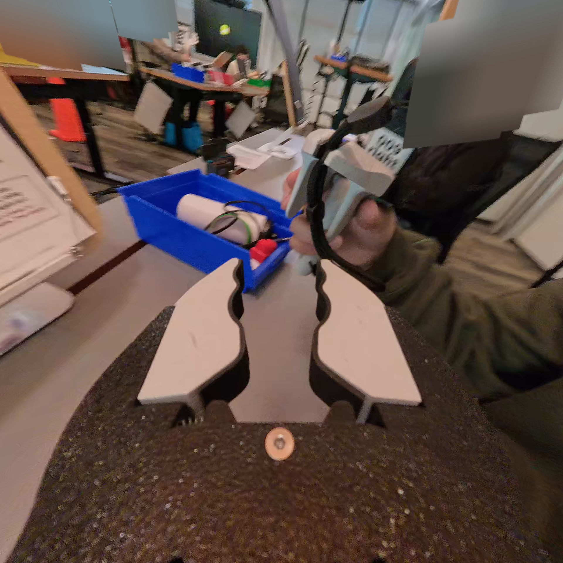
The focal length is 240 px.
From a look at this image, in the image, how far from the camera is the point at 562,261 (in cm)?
83.9

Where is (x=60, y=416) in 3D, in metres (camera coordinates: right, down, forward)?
(-0.232, 0.142, 0.248)

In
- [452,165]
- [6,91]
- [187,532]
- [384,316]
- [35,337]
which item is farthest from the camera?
[452,165]

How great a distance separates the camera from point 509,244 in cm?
312.9

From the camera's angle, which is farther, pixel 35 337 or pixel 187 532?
pixel 35 337

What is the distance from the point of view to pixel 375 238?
229 mm

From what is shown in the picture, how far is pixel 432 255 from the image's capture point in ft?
0.93

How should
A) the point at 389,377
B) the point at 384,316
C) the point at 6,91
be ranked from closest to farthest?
1. the point at 389,377
2. the point at 384,316
3. the point at 6,91

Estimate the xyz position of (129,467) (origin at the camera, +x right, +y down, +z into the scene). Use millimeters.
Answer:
(-29, 36, 45)

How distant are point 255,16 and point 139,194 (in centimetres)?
690.4

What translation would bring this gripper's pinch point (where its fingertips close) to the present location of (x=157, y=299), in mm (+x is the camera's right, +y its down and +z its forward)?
(-203, 40, 244)

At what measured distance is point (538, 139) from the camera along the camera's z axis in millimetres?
858

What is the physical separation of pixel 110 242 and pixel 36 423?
0.33m

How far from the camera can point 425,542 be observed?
0.123 ft

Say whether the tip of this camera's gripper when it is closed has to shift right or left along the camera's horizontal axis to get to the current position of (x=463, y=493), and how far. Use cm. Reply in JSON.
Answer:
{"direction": "right", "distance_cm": 3.3}

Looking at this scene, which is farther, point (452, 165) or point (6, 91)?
point (452, 165)

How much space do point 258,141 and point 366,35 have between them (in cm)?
573.7

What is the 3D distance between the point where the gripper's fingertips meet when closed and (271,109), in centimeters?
479.4

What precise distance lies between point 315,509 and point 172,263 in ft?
1.56

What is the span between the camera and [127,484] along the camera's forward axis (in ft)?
0.14

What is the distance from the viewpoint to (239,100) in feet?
12.21

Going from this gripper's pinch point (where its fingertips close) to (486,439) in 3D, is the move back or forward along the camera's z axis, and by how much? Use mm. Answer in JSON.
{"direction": "back", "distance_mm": 90}

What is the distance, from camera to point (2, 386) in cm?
25.7

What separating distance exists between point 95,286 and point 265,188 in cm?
58.2

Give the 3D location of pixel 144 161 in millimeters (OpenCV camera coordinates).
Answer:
(-1486, -1296, 2556)

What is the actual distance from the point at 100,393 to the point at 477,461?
9.0 cm

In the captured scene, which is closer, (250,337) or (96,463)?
(96,463)
